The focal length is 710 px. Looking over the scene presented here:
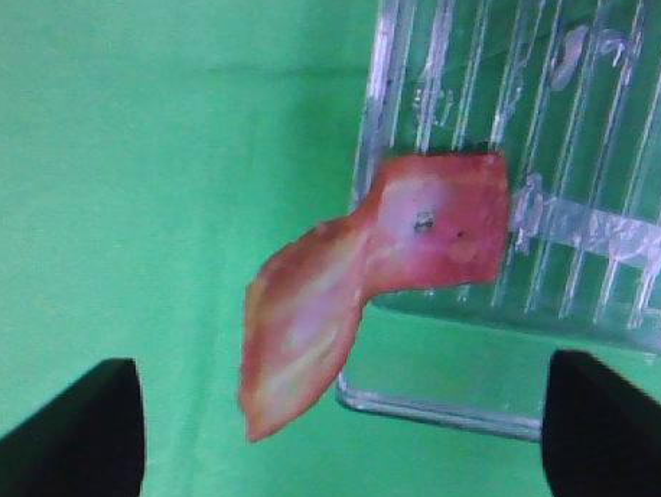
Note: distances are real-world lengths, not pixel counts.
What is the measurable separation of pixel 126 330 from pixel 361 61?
124 millimetres

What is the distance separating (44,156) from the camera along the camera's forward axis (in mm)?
234

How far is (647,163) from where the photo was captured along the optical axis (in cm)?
21.5

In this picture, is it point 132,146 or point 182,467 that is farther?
point 182,467

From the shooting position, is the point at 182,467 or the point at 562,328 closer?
the point at 562,328

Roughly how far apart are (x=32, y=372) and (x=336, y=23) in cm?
16.5

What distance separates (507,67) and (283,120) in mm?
70

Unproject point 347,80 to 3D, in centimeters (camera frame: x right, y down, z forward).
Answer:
(0.5, -5.2, 21.6)

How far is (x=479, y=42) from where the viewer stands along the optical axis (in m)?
0.208

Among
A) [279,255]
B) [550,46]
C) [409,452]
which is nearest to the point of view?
[279,255]

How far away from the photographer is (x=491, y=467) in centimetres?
25.8

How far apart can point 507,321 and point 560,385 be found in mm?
126

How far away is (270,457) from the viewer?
265mm

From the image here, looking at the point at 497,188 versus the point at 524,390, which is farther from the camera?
the point at 524,390

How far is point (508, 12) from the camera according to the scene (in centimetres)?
20.5

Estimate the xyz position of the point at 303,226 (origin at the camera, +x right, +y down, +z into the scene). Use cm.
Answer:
(-0.9, -0.7, 23.3)

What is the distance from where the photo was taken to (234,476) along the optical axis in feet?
0.884

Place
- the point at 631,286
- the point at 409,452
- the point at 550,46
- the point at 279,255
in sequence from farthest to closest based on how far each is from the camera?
the point at 409,452, the point at 631,286, the point at 550,46, the point at 279,255

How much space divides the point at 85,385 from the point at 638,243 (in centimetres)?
17.8

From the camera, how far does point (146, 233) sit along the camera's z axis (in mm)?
240

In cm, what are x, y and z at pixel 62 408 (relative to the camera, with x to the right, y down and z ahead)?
(-3.6, 2.2, 9.9)

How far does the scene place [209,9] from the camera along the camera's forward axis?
0.214 metres

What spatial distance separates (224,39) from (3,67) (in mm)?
72
